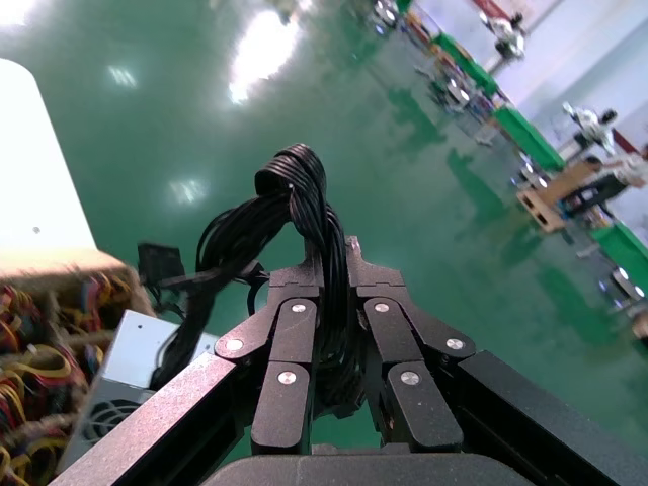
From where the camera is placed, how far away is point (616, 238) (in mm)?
5160

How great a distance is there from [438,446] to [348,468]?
18mm

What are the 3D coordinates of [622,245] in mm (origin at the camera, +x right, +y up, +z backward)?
(3380, -29, -5146)

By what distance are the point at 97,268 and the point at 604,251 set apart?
5936 mm

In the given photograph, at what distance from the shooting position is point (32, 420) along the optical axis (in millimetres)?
420

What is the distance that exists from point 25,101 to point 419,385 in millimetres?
1118

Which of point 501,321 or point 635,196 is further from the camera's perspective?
point 635,196

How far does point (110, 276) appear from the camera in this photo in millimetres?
539

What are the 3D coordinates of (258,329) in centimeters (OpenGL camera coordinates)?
(-1.6, -2.1, -10.7)

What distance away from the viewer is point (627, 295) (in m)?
5.240

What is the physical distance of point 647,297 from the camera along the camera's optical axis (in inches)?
201.19

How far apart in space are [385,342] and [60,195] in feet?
3.006

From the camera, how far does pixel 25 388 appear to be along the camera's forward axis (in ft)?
1.377

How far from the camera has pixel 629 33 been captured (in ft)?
17.797

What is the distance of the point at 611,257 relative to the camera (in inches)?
207.04

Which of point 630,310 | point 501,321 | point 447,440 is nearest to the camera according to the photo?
point 447,440

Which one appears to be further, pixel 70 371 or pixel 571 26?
pixel 571 26
